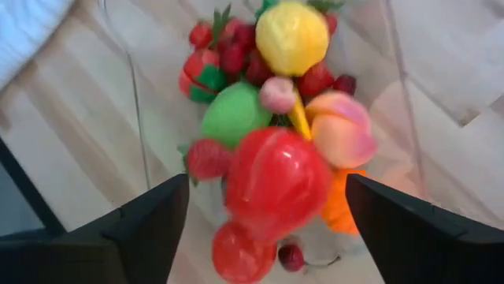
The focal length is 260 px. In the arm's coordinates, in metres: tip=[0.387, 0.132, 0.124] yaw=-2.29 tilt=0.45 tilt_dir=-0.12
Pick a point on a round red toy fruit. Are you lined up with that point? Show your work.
Round red toy fruit: at (276, 181)
Where the gripper would land: (285, 175)
Offset right in the image: about -0.005 m
Offset up in the image: about -0.003 m
Image right, in the arm's axes = (cos(yaw), sin(yaw)) = (cos(-2.29), sin(-2.29)) = (-0.659, -0.752)
Image up, in the arm's axes = (-sin(yaw), cos(yaw)) = (0.752, -0.659)
Move = offset right * image right + offset up * image up = -0.005 * (-0.659, -0.752) + (-0.003) * (0.752, -0.659) = (0.001, 0.006) m
New position = tip + move = (0.387, 0.132) + (0.001, 0.006) = (0.388, 0.138) m
Distance to move = sqrt(0.001^2 + 0.006^2) = 0.006 m
Lined up (within 0.02 m)? 0.006 < 0.02, so yes
